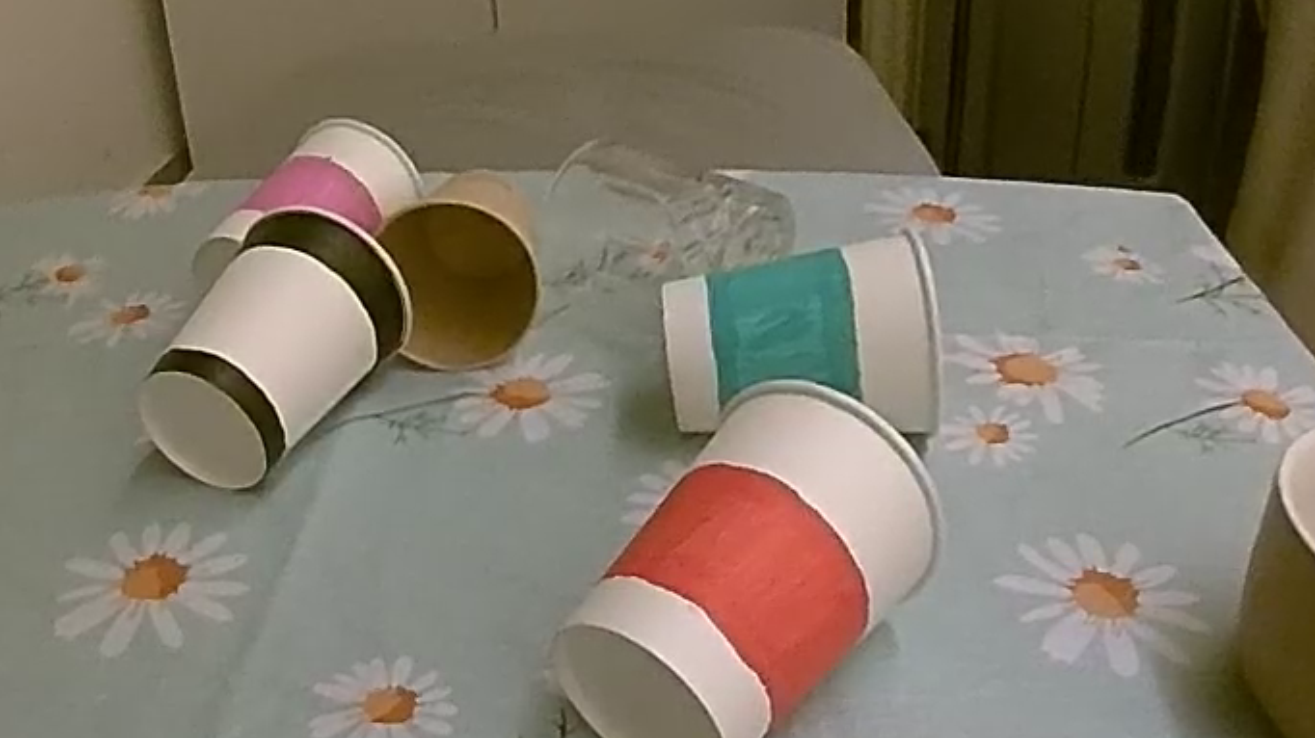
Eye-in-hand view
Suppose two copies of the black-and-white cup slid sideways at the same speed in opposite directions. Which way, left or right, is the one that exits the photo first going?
left
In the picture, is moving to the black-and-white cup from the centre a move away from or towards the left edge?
towards
